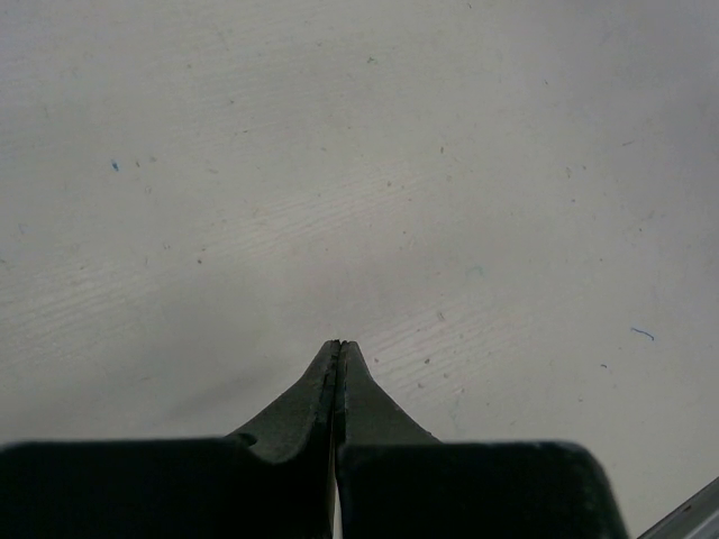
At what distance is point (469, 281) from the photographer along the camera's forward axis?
281mm

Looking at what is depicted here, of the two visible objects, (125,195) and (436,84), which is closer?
(125,195)

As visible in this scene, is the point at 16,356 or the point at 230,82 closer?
the point at 16,356

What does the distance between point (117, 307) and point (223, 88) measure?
0.424ft

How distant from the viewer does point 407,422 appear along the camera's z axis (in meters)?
0.080

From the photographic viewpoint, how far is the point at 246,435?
2.95 inches

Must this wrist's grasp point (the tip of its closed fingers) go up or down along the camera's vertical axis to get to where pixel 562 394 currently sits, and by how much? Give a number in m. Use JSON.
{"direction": "down", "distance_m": 0.059}

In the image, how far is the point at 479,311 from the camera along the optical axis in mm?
282

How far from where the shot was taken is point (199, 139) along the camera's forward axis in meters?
0.234

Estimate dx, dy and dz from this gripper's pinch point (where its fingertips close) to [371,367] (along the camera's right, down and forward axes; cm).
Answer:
(1.1, 3.1, 10.9)

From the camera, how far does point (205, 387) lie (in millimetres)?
229

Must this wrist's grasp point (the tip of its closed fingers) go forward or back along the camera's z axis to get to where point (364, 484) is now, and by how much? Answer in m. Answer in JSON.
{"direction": "back", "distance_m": 0.117}

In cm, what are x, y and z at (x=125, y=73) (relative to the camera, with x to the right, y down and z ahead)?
(-12.5, -10.3, 22.4)

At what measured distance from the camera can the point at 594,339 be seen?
31.1 cm

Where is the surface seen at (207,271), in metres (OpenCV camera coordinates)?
(-0.085, -0.001, 0.232)

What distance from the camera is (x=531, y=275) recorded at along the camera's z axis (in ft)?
0.974

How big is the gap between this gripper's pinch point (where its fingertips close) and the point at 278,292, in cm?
10.4

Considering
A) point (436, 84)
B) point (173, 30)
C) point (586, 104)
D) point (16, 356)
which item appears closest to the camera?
point (16, 356)

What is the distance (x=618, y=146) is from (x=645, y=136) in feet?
0.099

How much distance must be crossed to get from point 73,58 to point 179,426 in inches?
7.61

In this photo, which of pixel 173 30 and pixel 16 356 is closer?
pixel 16 356

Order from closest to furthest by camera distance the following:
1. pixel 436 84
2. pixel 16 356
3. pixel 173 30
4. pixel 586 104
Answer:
pixel 16 356, pixel 173 30, pixel 436 84, pixel 586 104

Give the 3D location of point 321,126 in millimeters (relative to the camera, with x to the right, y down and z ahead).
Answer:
(-26, -86, 256)

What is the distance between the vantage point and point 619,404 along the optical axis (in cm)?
31.5

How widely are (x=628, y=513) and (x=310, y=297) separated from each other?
28.3 cm

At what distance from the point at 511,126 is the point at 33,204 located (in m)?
0.283

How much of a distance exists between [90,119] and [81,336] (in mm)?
109
